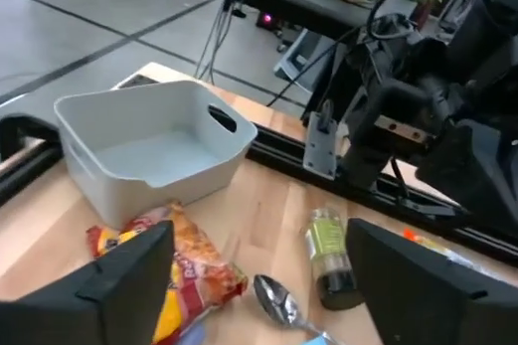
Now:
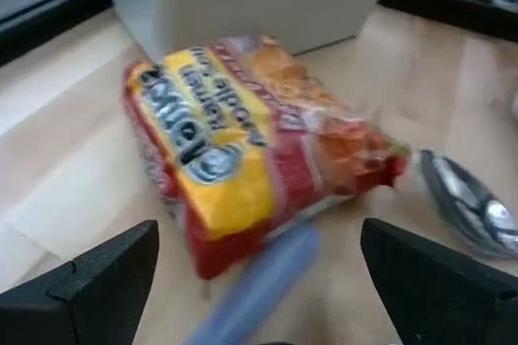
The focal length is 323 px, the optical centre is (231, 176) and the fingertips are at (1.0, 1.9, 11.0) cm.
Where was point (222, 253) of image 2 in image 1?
out of view
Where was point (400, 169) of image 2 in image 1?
[244, 288]
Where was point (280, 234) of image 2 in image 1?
[186, 332]
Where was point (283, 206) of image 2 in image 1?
[186, 319]
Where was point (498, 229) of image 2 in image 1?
[289, 314]
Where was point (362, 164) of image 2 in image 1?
[225, 289]
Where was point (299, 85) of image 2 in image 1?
[193, 239]
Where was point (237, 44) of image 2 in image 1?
[157, 213]
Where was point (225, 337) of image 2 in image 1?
out of view
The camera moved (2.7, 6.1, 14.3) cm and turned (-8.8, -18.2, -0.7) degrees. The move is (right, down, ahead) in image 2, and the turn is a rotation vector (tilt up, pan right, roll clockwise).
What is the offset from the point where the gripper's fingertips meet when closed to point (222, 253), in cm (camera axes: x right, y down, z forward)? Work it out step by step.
Match in image 1: out of view, so can't triangulate
Depth by eye ≈ 11.2 cm
Right of the camera = (x − centre x) × depth ÷ focal length = (222 − 231) × 11.2 ÷ 323 = -0.3 cm
Down from the camera = (y − centre y) × depth ÷ focal length = (253 − 176) × 11.2 ÷ 323 = 2.7 cm
From the fingertips = (right, down, depth) − fingertips = (-0.3, 2.7, 11.2) − (1.0, 1.9, 11.0) = (-1.3, 0.8, 0.2) cm
Between the fingers? yes
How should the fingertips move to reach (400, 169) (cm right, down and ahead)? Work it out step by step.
Match in image 1: (244, 288)
Lens distortion: small
Without the rotation = (244, 288) rotated by (8.8, 18.2, 0.7) degrees = (348, 241)
Disparity in y = 241 − 169 = 72 px
Pixels from centre = 241 − 176 = 65 px
Depth = (focal length × move down − pixels from centre × move ahead) ÷ disparity = (323 × 6.1 − 65 × 14.3) ÷ 72 = (1970.3 − 929.5) ÷ 72 = 1040.8 ÷ 72 = 14.5 cm
Right of the camera = (x − centre x) × depth ÷ focal length = (400 − 231) × 14.5 ÷ 323 = 7.6 cm
Down from the camera = (y − centre y) × depth ÷ focal length = (169 − 176) × 14.5 ÷ 323 = -0.3 cm
From the fingertips = (right, down, depth) − fingertips = (7.6, -0.3, 14.5) − (1.0, 1.9, 11.0) = (6.6, -2.2, 3.5) cm
Between the fingers? no
